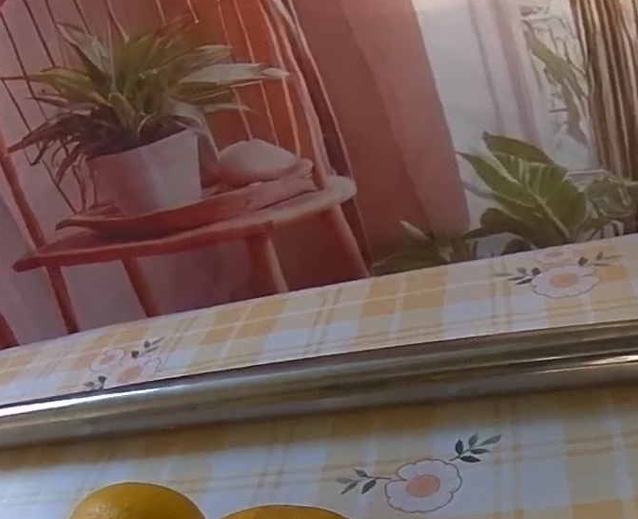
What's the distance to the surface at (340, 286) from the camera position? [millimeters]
460 millimeters
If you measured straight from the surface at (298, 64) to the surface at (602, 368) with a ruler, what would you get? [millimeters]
495 millimeters
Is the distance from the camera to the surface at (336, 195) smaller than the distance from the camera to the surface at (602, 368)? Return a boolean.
False
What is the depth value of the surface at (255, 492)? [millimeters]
300 millimeters
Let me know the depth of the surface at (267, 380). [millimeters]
329 millimeters
